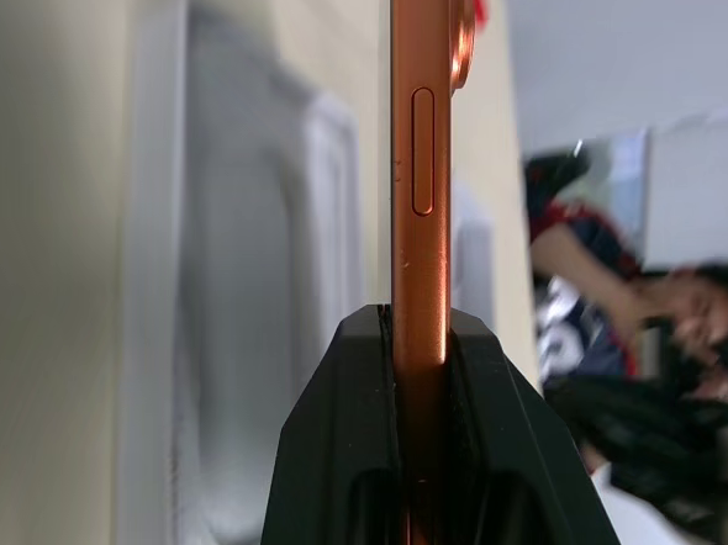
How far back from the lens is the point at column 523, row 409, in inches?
2.5 inches.
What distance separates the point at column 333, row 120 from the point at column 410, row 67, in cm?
14.1 centimeters.
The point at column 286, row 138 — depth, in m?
0.178 meters.
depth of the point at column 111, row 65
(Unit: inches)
4.7 inches.
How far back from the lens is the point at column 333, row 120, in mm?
209 millimeters.
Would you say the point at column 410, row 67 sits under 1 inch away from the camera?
Nope.
